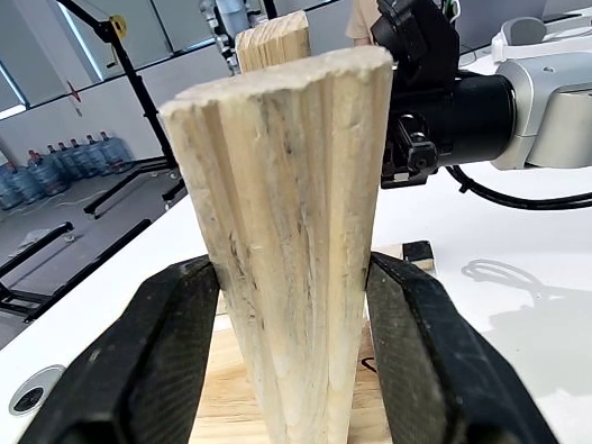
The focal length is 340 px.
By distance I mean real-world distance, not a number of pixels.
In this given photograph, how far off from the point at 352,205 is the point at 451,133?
0.142 m

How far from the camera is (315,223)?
0.082 m

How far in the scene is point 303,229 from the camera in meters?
0.083

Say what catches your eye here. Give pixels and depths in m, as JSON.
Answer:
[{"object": "leg", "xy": [290, 245], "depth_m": 0.085}]

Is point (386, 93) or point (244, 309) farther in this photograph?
point (244, 309)

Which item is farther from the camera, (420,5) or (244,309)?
(420,5)

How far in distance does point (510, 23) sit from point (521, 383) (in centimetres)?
105.5

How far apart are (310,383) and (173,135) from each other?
3.70 inches

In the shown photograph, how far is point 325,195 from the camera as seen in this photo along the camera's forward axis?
79 millimetres

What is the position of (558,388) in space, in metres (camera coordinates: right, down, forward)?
(0.164, 0.104, 0.207)

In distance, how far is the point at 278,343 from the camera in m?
0.104

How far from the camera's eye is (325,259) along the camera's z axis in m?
0.088

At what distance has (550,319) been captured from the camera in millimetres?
246

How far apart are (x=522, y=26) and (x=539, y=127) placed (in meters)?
0.866

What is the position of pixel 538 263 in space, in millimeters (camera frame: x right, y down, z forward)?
(209, 36, 291)

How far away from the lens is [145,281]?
0.254 feet

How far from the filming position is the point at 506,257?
30.5 centimetres

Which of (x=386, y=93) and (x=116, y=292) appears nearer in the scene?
(x=386, y=93)
